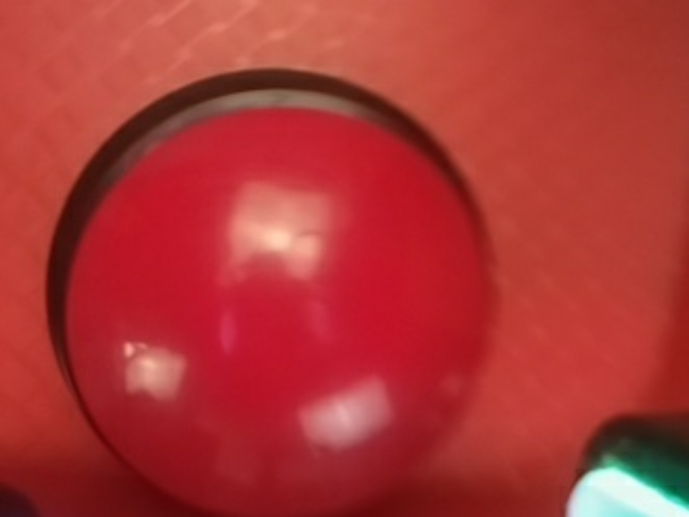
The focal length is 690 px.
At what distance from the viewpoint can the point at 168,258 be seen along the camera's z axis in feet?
0.344

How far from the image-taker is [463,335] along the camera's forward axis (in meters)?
0.116

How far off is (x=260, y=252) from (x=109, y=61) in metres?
0.058

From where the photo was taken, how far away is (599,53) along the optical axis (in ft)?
0.494

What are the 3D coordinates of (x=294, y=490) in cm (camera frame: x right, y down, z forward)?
(-0.8, 3.9, 11.5)

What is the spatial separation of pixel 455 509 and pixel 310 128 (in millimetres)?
94

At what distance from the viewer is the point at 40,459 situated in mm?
140

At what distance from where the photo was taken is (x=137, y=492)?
141 millimetres

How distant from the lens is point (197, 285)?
105 mm

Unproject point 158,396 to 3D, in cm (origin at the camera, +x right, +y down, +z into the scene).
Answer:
(-2.9, 2.2, 10.8)

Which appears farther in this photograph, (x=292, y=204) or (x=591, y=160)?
(x=591, y=160)

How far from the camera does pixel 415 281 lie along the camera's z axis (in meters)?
0.111

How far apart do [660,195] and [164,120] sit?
111 mm

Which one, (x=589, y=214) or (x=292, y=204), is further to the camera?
(x=589, y=214)

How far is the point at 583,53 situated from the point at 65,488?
143mm

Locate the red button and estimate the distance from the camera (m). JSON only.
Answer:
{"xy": [277, 310], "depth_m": 0.107}

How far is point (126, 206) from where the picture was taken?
10.5 centimetres
